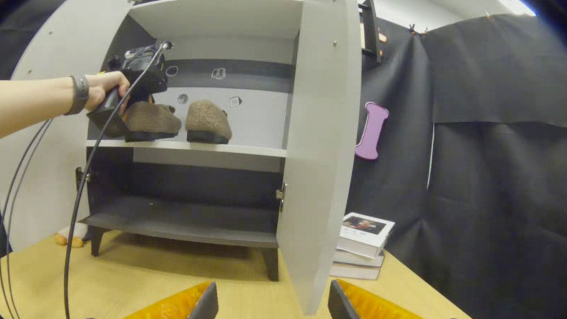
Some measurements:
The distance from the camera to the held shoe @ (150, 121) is 36.7 centimetres.
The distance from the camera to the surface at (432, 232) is 92.7 centimetres.
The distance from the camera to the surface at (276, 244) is 41.9 centimetres.
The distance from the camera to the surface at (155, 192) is 66.1 centimetres.
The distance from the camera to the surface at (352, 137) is 19.0 centimetres.
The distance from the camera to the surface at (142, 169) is 65.3 centimetres.
